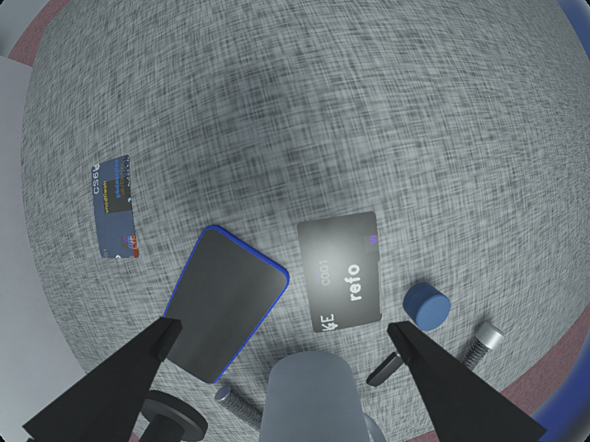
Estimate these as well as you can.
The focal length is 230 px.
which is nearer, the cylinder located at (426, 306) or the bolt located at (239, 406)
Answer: The cylinder.
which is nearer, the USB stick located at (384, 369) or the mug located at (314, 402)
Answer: The mug.
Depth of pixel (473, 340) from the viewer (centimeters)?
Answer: 16 cm.
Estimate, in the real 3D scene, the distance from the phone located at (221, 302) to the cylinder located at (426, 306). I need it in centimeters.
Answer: 14 cm.
